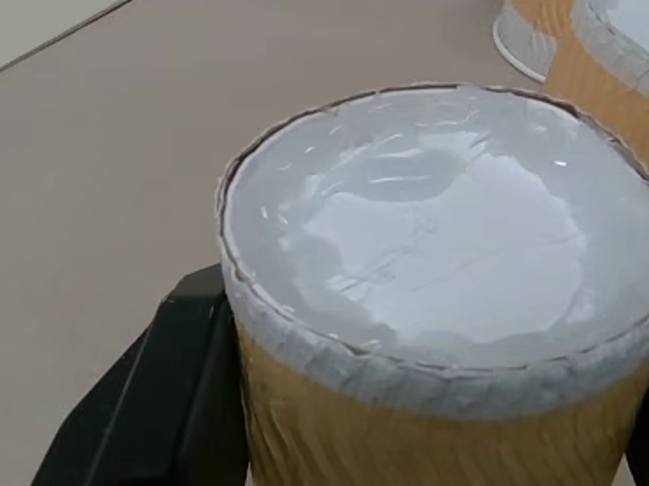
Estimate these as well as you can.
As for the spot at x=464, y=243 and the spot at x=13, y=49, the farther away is the spot at x=13, y=49.
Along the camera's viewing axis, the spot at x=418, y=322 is 65 millimeters out.
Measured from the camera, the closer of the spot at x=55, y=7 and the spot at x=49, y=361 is the spot at x=49, y=361.
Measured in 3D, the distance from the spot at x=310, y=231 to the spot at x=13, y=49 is 223 millimeters.
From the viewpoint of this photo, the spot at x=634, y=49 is 106 millimeters away.
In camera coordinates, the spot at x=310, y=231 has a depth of 77 millimeters.
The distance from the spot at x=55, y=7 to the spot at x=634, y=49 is 242 millimeters.
